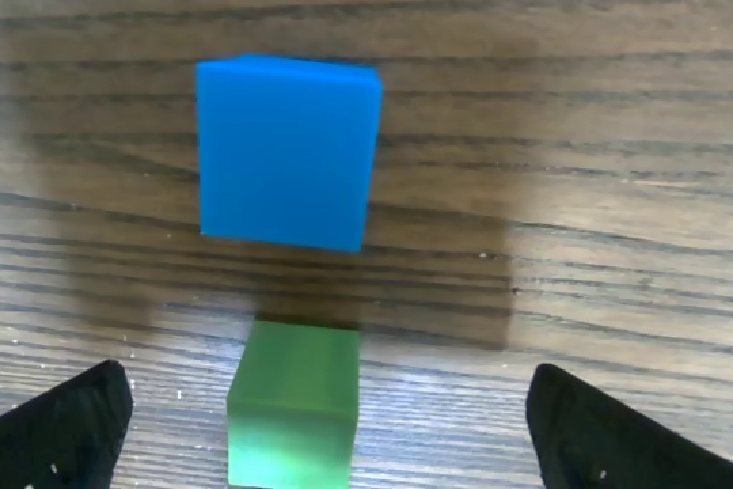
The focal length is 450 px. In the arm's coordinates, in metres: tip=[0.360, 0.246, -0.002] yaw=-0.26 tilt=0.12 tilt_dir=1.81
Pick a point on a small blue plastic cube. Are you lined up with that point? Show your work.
Small blue plastic cube: pixel (288, 151)
Spot straight below the gripper: (326, 385)
Gap right in the picture: about -0.006 m
Gap up in the picture: about 0.053 m
Picture right, in the arm's axes = (cos(yaw), sin(yaw)) = (cos(-0.26), sin(-0.26)) = (0.966, -0.257)
Picture up, in the arm's axes = (-sin(yaw), cos(yaw)) = (0.257, 0.966)
Move = gap right * picture right + gap up * picture up = -0.006 * (0.966, -0.257) + 0.053 * (0.257, 0.966) = (0.008, 0.053) m
Goal = tip + move = (0.360, 0.246) + (0.008, 0.053) = (0.368, 0.299) m
Length of the move = sqrt(0.008^2 + 0.053^2) = 0.054 m
Lined up (within 0.02 m)? 0.054 >= 0.02, so no
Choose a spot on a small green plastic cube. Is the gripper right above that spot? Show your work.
Small green plastic cube: pixel (296, 400)
Spot straight below the gripper: (326, 385)
Gap right in the picture: about -0.005 m
Gap up in the picture: about 0.004 m
Picture right, in the arm's axes = (cos(yaw), sin(yaw)) = (cos(-0.26), sin(-0.26)) = (0.966, -0.257)
Picture up, in the arm's axes = (-sin(yaw), cos(yaw)) = (0.257, 0.966)
Move = gap right * picture right + gap up * picture up = -0.005 * (0.966, -0.257) + 0.004 * (0.257, 0.966) = (-0.004, 0.005) m
Goal = tip + move = (0.360, 0.246) + (-0.004, 0.005) = (0.356, 0.251) m
Length of the move = sqrt((-0.004)^2 + 0.005^2) = 0.006 m
Lined up (within 0.02 m)? 0.006 < 0.02, so yes
